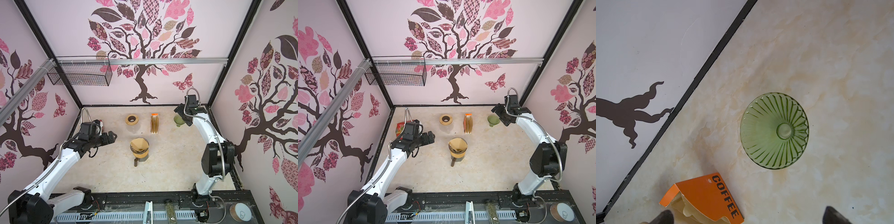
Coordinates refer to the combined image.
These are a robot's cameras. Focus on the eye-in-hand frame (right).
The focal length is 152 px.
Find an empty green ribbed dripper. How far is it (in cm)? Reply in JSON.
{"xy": [774, 130], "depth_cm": 24.1}
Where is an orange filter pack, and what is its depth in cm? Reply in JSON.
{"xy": [708, 200], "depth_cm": 27.0}
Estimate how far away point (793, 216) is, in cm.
26.6
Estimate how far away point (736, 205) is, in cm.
32.3
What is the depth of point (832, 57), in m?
0.239
